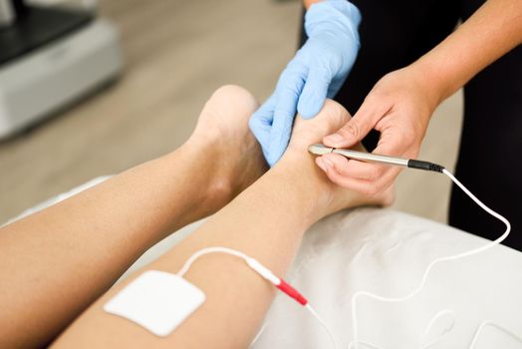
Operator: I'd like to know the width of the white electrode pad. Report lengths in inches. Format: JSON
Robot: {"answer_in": 1.9}
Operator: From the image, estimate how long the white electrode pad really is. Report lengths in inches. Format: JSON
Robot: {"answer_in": 3.0}
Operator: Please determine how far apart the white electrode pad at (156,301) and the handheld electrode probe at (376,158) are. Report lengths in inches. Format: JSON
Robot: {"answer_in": 9.2}
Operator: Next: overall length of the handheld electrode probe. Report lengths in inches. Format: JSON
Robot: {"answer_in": 4.7}
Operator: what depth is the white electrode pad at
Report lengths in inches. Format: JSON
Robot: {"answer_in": 26.1}
